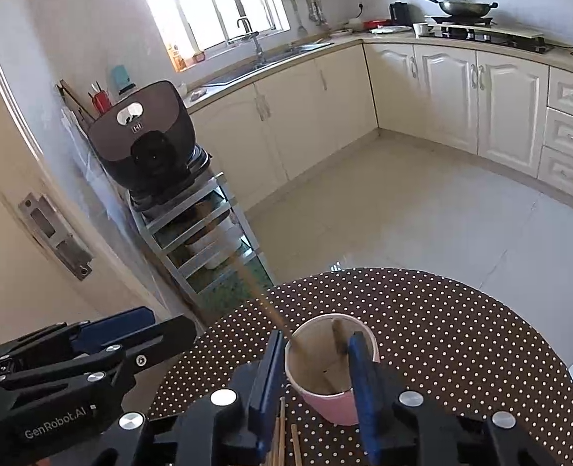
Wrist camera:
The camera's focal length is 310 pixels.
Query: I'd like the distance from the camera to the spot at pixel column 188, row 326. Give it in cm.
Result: approx. 14.7 centimetres
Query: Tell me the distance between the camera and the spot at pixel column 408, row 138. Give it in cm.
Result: approx. 200.7 centimetres
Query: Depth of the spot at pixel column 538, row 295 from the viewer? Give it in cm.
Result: approx. 90.1 centimetres
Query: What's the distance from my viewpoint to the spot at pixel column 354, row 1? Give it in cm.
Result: approx. 207.3 centimetres
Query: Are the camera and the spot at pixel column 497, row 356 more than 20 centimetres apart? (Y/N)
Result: Y
